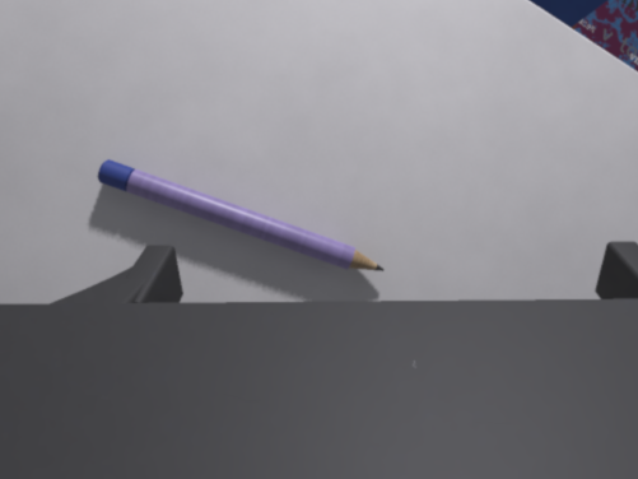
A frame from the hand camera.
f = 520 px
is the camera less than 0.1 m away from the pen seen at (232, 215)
no
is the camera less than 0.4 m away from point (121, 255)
yes
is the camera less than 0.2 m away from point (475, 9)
no
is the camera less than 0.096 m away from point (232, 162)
no
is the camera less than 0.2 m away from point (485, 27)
no
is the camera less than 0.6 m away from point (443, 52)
yes
